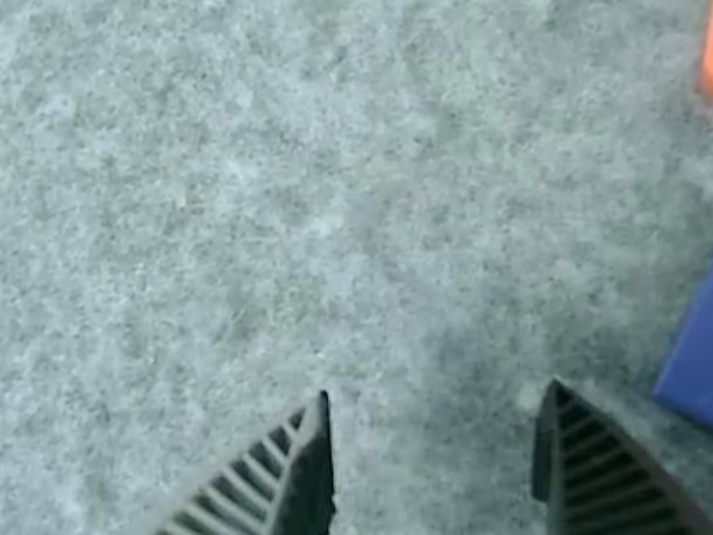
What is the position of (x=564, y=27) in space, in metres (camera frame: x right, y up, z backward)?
(0.042, 0.048, -0.162)

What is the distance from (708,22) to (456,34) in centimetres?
4.8

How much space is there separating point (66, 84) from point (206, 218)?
5.4 cm

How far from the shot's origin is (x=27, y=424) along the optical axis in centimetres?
18.4

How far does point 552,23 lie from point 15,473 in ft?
0.496

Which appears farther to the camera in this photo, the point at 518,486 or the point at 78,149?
the point at 78,149

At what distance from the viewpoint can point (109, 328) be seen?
0.181 m

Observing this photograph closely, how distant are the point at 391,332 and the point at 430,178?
32 millimetres

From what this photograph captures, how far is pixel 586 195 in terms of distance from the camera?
156 mm

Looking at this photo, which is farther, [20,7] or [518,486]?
[20,7]

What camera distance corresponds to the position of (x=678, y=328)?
0.146 m

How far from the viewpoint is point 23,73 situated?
204 millimetres

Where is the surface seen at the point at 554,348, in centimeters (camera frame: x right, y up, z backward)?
(3.8, -1.5, -15.2)

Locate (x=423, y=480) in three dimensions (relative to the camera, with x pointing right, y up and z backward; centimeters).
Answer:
(1.3, -4.1, -15.1)

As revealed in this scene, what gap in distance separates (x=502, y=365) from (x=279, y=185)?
0.060 m

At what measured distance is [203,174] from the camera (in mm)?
178

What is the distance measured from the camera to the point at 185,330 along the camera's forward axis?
0.174 meters

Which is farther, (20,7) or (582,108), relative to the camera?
(20,7)

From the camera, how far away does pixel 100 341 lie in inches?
7.13

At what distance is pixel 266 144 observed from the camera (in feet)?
0.574
